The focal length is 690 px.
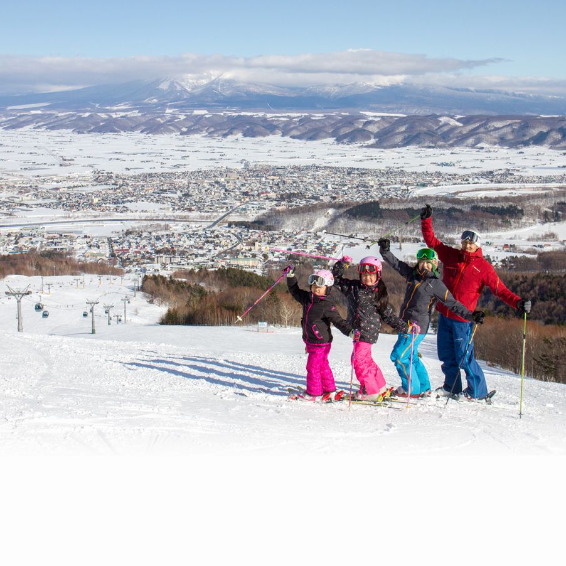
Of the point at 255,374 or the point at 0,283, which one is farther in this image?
the point at 0,283

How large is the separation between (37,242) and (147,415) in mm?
44837

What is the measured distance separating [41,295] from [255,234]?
26837 mm

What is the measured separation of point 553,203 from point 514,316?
155 feet

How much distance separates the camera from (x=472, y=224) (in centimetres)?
5073

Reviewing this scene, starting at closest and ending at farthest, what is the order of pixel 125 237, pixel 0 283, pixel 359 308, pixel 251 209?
1. pixel 359 308
2. pixel 0 283
3. pixel 125 237
4. pixel 251 209

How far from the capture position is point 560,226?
54.0 meters

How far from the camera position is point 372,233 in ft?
153

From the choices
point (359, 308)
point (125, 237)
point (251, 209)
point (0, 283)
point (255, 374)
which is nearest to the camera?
point (359, 308)

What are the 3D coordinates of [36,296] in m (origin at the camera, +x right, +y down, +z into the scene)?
(-8.14, 0.45, 22.84)

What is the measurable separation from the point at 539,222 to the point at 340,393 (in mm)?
54434

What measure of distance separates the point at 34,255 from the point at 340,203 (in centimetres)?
3001

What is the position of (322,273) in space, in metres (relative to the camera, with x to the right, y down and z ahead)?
(0.30, -0.07, 5.14)

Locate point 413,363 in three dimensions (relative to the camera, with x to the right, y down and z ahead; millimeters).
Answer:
(1057, 646, 5533)

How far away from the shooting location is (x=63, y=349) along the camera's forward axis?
27.4 feet

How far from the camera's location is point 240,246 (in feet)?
142

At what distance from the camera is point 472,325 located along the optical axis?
17.6 ft

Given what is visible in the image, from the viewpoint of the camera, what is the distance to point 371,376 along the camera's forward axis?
17.8 ft

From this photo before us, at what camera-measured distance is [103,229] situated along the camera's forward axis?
175 ft

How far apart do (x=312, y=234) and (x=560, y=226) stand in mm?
20884

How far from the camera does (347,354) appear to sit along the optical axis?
9469 millimetres

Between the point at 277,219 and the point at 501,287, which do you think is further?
the point at 277,219

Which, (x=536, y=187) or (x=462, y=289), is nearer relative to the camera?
(x=462, y=289)
